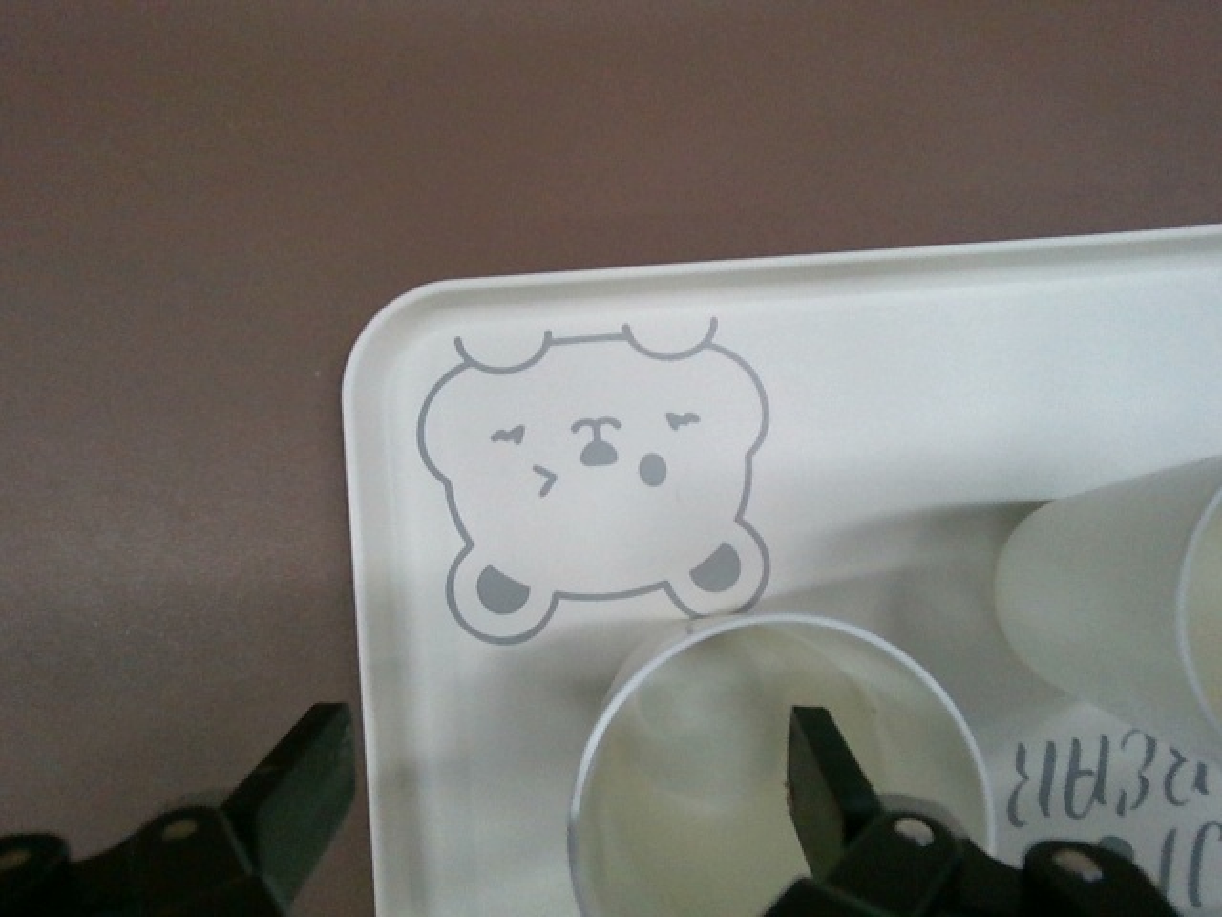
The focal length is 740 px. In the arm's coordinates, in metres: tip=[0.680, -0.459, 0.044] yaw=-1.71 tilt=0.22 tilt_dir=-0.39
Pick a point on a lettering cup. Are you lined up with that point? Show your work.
Lettering cup: pixel (680, 830)
Where the gripper would land: (572, 705)
Offset right in the picture: about 0.029 m
Offset up in the picture: about -0.033 m
Picture right, in the arm's axes = (cos(yaw), sin(yaw)) = (cos(-1.71), sin(-1.71)) = (-0.139, -0.990)
Picture up, in the arm's axes = (-sin(yaw), cos(yaw)) = (0.990, -0.139)
Move = offset right * picture right + offset up * picture up = 0.029 * (-0.139, -0.990) + (-0.033) * (0.990, -0.139) = (-0.037, -0.024) m
New position = tip + move = (0.680, -0.459) + (-0.037, -0.024) = (0.643, -0.483) m
Length of the move = sqrt((-0.037)^2 + (-0.024)^2) = 0.044 m
Lined up (within 0.02 m)? 0.044 >= 0.02, so no
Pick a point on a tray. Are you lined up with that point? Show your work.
Tray: pixel (596, 457)
Where the gripper would land: (572, 705)
Offset right in the picture: about 0.007 m
Offset up in the picture: about 0.072 m
Picture right, in the arm's axes = (cos(yaw), sin(yaw)) = (cos(-1.71), sin(-1.71)) = (-0.139, -0.990)
Picture up, in the arm's axes = (-sin(yaw), cos(yaw)) = (0.990, -0.139)
Move = offset right * picture right + offset up * picture up = 0.007 * (-0.139, -0.990) + 0.072 * (0.990, -0.139) = (0.070, -0.017) m
New position = tip + move = (0.680, -0.459) + (0.070, -0.017) = (0.750, -0.476) m
Length of the move = sqrt(0.070^2 + (-0.017)^2) = 0.072 m
Lined up (within 0.02 m)? 0.072 >= 0.02, so no
